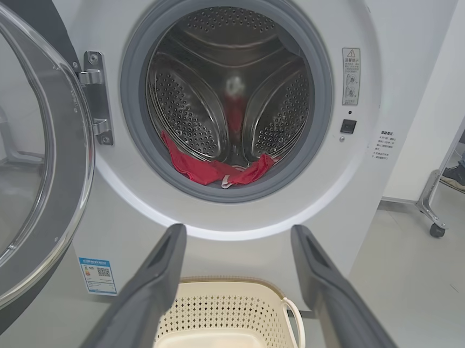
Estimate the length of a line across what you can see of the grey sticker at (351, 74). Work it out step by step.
Real span ≈ 7.8 cm
Opposite edges: (351, 48), (351, 105)
Span in the image = 105 − 48 = 57 px
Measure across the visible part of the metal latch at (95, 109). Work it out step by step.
Real span ≈ 13.5 cm
Opposite edges: (88, 51), (100, 143)
Span in the image = √((100 − 88)² + (143 − 51)²) = 93 px
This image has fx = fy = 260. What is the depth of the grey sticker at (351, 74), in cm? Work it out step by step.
Distance from the camera = focal length × real span / span in the image = 260 × 7.8 / 57 = 35.6 cm
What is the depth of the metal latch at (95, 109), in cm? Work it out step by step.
Distance from the camera = focal length × real span / span in the image = 260 × 13.5 / 93 = 37.7 cm
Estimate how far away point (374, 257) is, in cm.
88.9
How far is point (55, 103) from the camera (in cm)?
28.1
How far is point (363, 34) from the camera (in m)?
0.347
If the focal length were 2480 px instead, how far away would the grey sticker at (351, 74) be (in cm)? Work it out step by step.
Distance from the camera = focal length × real span / span in the image = 2480 × 7.8 / 57 = 339.4 cm
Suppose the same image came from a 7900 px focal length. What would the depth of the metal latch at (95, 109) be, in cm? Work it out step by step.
Distance from the camera = focal length × real span / span in the image = 7900 × 13.5 / 93 = 1146.8 cm
